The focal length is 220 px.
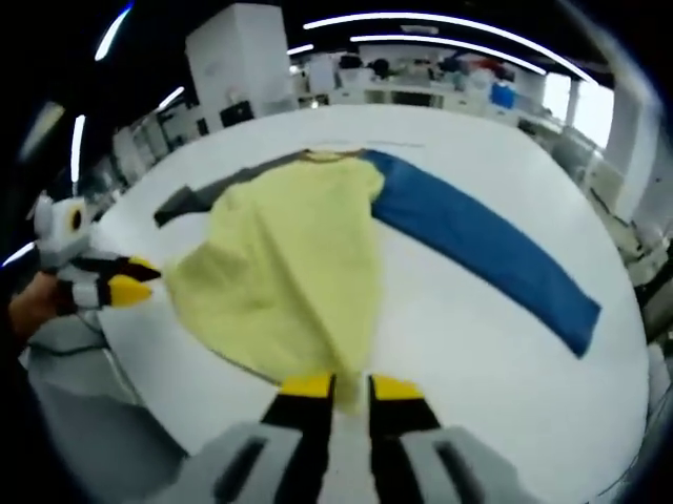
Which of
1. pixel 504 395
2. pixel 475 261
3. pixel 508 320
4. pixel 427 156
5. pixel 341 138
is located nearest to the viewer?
pixel 504 395

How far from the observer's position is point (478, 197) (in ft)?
0.861

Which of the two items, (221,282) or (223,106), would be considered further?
(223,106)

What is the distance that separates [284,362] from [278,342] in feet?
0.060

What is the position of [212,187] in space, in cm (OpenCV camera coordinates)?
(-28.4, -18.0, 38.3)

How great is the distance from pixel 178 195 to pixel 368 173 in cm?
41.8

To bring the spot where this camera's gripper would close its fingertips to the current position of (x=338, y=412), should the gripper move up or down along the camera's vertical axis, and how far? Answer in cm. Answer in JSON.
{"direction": "down", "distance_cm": 3.9}

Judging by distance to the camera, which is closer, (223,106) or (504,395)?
(504,395)

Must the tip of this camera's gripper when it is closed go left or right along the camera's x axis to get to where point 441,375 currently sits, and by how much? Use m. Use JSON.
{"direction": "right", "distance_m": 0.057}

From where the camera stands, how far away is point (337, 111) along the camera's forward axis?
738 millimetres

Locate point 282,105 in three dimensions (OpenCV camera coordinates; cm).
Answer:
(-82.6, -215.4, 216.4)

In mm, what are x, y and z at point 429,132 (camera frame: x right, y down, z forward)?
(219, -366, 466)

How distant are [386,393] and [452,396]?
0.074m

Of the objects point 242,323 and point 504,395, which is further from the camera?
point 242,323

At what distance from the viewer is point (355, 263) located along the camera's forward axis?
0.175 meters

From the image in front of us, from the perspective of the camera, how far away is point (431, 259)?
20.3 centimetres

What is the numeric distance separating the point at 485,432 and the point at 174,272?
31.9 centimetres

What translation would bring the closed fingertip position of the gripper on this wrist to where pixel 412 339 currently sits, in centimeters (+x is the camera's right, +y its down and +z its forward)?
(3.9, -0.3, 2.9)

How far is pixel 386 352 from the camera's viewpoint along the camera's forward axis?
0.501ft

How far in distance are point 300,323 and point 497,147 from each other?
2.054ft

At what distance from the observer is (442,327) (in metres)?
0.159

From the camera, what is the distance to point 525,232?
212 millimetres

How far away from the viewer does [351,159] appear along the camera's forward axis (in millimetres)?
354

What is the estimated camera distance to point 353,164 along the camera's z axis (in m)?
0.335

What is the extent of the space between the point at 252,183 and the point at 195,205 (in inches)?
5.22

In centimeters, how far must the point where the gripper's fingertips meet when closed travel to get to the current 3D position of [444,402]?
6.7

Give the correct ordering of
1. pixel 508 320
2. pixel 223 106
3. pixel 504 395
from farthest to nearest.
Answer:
1. pixel 223 106
2. pixel 508 320
3. pixel 504 395
